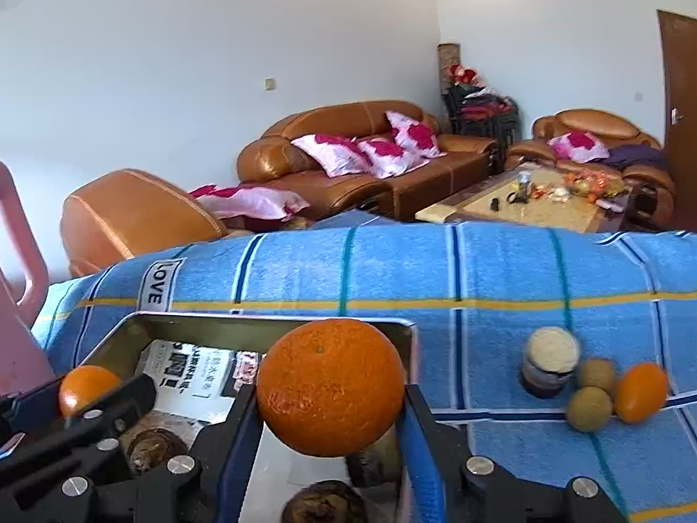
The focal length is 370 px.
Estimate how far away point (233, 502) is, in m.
0.07
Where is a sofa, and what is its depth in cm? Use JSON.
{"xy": [332, 122], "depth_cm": 244.0}
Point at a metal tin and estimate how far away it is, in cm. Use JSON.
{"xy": [123, 332], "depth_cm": 23.6}
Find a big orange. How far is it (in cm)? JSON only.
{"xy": [332, 396], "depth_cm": 9.9}
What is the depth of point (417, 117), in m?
3.06
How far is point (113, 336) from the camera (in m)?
0.23
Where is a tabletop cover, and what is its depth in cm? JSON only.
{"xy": [561, 268], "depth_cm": 22.3}
